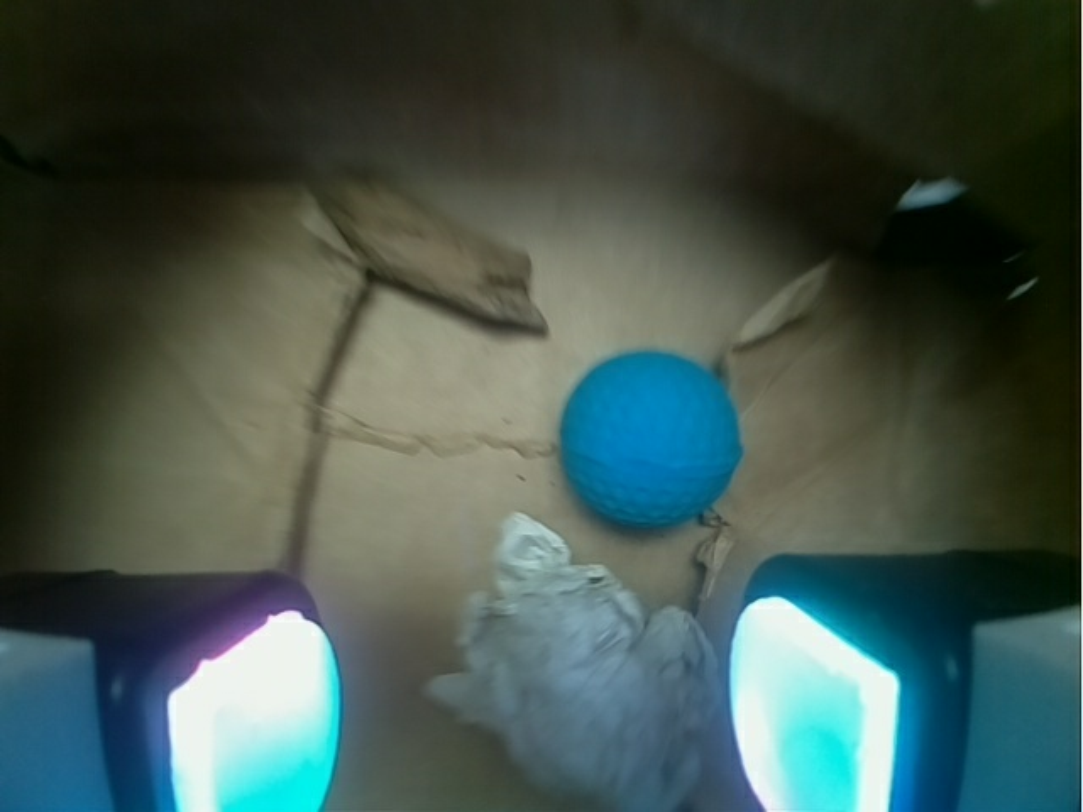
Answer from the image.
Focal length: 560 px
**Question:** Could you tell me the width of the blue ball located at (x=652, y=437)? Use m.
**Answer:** Probably around 0.037 metres.

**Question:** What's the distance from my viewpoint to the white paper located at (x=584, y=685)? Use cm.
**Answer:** About 9.8 centimetres from the camera.

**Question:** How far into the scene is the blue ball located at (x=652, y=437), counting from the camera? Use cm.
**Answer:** It's about 10.9 centimetres away.

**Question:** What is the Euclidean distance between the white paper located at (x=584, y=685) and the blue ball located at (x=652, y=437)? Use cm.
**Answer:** The distance is about 4.8 centimetres.

